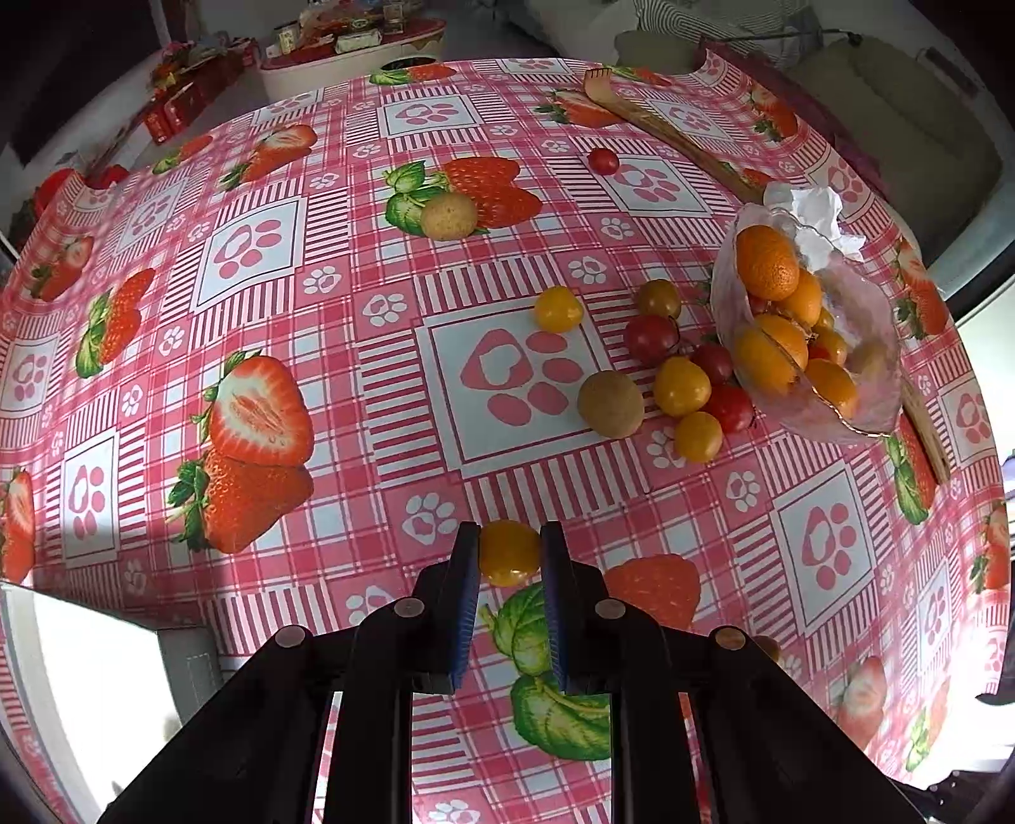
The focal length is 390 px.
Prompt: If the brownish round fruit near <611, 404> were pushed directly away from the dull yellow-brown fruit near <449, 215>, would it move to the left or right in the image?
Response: Right.

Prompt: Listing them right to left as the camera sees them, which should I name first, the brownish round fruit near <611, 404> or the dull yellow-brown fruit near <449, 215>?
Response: The brownish round fruit.

